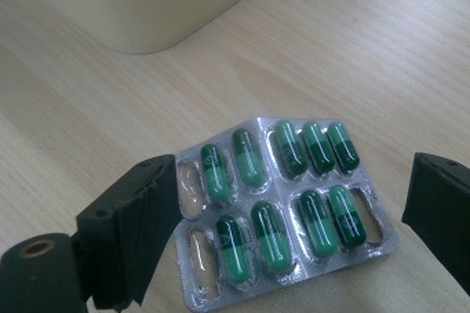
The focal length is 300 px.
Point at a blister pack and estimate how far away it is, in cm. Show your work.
Location: (284, 221)
Endpoints: (244, 123), (295, 282)
Apparent size = √((295 - 244)² + (282 - 123)²) = 167 px
Physical size ≈ 5.5 cm
Depth = focal length · physical size / apparent size = 300 · 5.5 / 167 = 9.9 cm
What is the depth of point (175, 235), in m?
0.10
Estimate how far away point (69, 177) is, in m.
0.11
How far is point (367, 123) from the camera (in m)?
0.14
